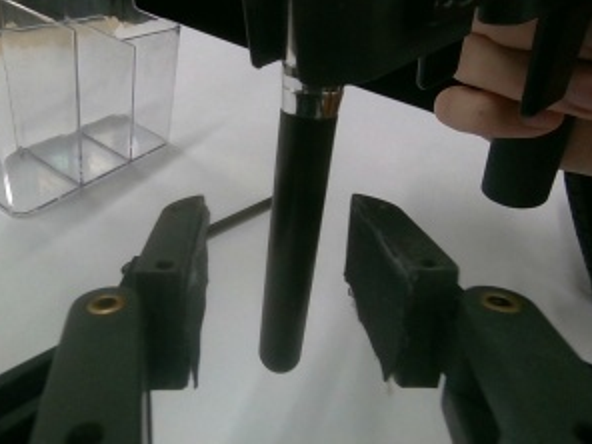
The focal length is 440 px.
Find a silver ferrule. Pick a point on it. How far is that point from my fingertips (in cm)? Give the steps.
Where the fingertips would meet: pixel (273, 233), depth ≈ 11.4 cm
Silver ferrule: pixel (311, 103), depth ≈ 8.1 cm
Forward = object depth − fingertip depth = 8.1 − 11.4 = -3.3 cm
Right of the fingertips ≈ 0.4 cm
Down from the fingertips ≈ -2.7 cm
Straight-line distance = √(forward² + right² + down²) = √((-3.3)² + 0.4² + (-2.7)²) = 4.3 cm
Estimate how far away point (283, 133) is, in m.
0.087
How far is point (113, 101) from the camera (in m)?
0.249
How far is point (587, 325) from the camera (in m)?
0.247
